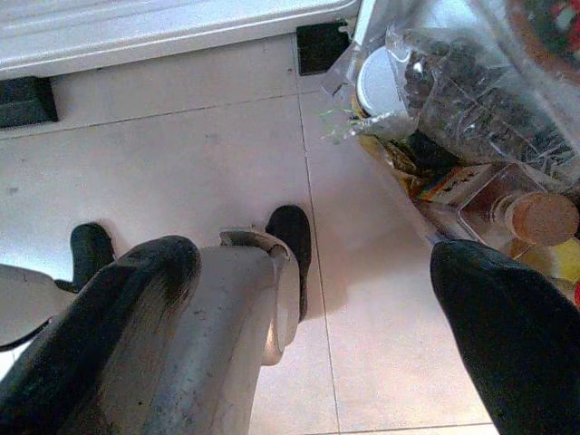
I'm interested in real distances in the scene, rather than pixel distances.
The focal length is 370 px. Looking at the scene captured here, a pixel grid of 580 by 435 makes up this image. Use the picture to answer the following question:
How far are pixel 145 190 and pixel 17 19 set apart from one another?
0.324 metres

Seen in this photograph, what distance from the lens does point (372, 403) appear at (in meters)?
0.649

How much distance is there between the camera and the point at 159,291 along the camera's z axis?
7.8 cm

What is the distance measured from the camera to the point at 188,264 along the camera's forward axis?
97 mm

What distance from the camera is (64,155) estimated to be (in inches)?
26.31

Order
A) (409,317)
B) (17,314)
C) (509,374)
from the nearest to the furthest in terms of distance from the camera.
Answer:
1. (509,374)
2. (17,314)
3. (409,317)

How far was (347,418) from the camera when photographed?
657 mm

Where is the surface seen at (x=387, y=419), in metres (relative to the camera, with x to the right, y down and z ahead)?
(0.172, 0.365, 0.649)

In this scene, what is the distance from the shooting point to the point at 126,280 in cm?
7.1

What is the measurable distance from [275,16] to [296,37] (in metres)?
0.045

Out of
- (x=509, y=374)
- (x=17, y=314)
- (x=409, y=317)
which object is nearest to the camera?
(x=509, y=374)

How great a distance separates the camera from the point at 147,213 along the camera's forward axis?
2.169ft

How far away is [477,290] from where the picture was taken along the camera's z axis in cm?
7.9

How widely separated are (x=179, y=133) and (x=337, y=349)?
473mm

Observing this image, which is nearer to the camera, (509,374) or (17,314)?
(509,374)

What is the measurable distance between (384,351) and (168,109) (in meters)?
0.571

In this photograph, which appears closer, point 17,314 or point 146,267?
point 146,267

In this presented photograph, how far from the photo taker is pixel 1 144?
2.251 ft

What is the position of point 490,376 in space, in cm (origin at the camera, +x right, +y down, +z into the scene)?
(4.1, 3.4, 7.6)

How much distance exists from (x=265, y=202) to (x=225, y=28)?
29.1 centimetres

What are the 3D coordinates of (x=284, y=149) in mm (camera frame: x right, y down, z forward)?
(-11, -109, 626)

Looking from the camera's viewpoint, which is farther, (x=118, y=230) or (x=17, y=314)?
(x=118, y=230)

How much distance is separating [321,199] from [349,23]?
0.915 ft
